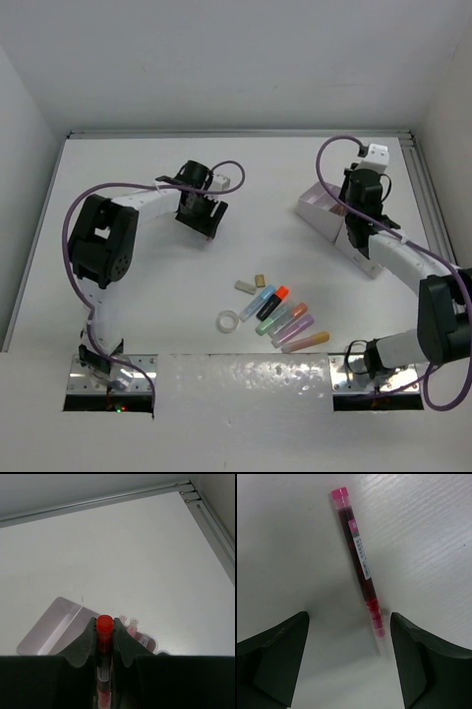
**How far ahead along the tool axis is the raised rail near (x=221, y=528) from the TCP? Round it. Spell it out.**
twelve inches

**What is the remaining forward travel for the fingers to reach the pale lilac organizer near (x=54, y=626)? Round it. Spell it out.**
three inches

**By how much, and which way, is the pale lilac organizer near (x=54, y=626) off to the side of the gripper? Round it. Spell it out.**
three inches to the left

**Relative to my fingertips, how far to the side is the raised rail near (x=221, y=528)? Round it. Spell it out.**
ten inches to the right

